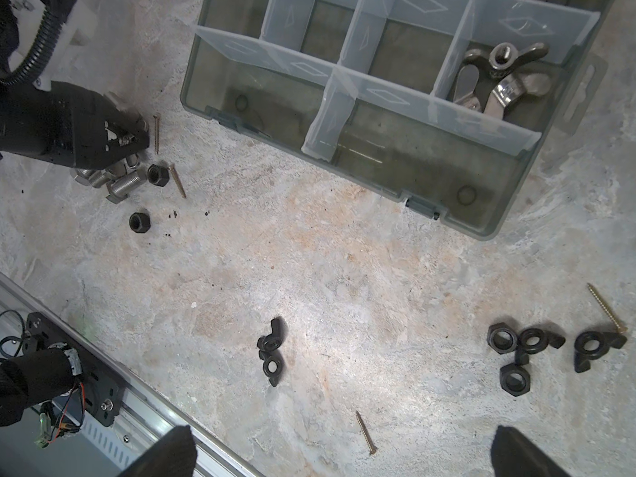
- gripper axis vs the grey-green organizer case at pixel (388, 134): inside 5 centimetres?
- Nope.
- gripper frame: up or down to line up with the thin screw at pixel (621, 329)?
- In the gripper frame, pointing straight at the thin screw at pixel (621, 329) requires the gripper to move down.
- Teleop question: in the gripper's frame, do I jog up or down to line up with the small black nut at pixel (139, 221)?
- To aim directly at the small black nut at pixel (139, 221), the end effector must shift, in its own frame, down.
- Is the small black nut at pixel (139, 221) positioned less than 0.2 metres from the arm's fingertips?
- Nope.
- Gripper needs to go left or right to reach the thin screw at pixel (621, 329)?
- Right, judging by the image.
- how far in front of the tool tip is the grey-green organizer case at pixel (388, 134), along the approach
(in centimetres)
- It's 23 centimetres.
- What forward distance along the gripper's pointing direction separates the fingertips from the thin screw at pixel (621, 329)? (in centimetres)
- The thin screw at pixel (621, 329) is 12 centimetres ahead.
